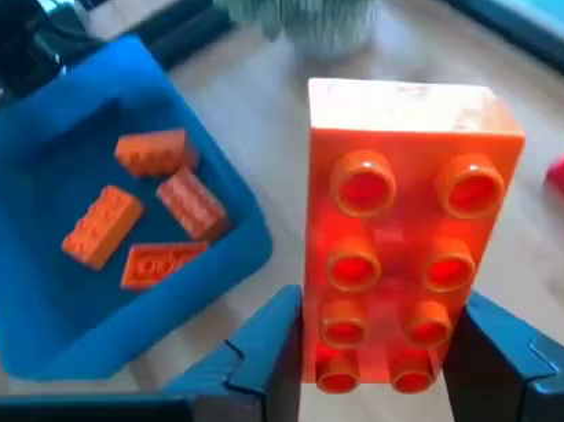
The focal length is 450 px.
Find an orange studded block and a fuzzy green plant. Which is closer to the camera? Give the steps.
Orange studded block: pixel (406, 231), depth ≈ 7.7 cm
Fuzzy green plant: pixel (303, 4), depth ≈ 33.5 cm
Depths: 7.7 < 33.5
Closer: orange studded block
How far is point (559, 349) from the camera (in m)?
0.071
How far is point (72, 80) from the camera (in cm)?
41.2
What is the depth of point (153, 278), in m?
0.338
